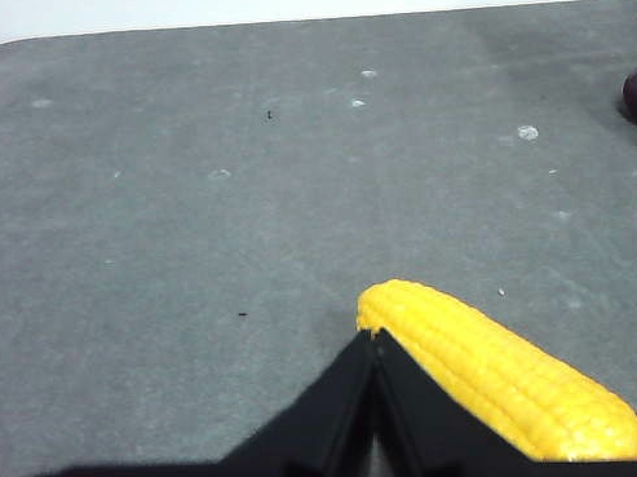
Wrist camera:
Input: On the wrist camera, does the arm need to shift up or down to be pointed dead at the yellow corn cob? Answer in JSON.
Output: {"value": "down"}
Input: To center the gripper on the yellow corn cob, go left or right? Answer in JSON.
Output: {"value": "right"}
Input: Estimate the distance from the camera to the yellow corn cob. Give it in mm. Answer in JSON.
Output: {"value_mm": 191}
